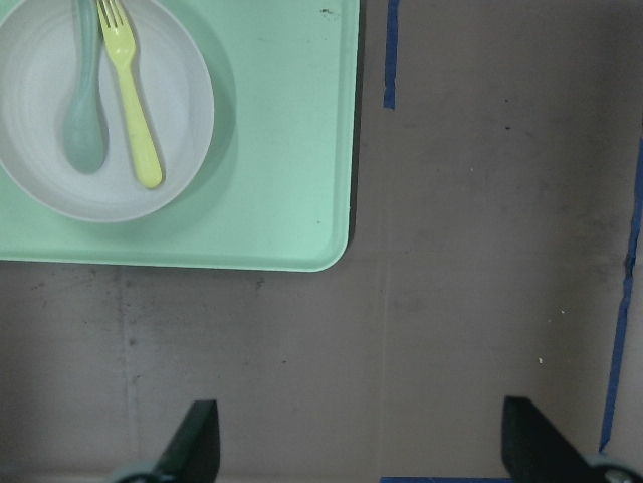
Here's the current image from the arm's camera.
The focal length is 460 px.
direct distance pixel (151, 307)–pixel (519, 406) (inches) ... 15.2
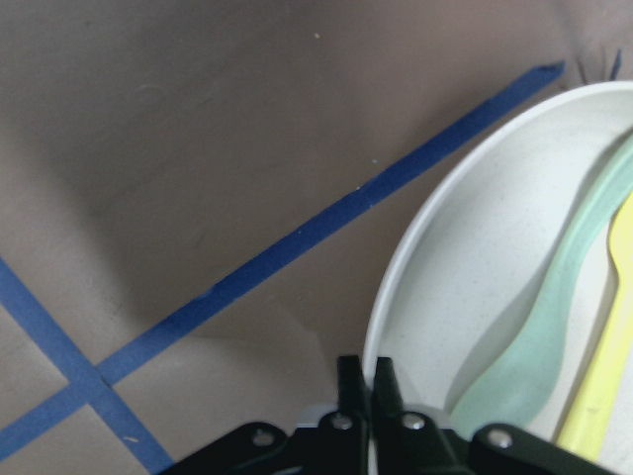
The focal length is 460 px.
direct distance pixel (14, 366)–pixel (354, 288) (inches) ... 5.0
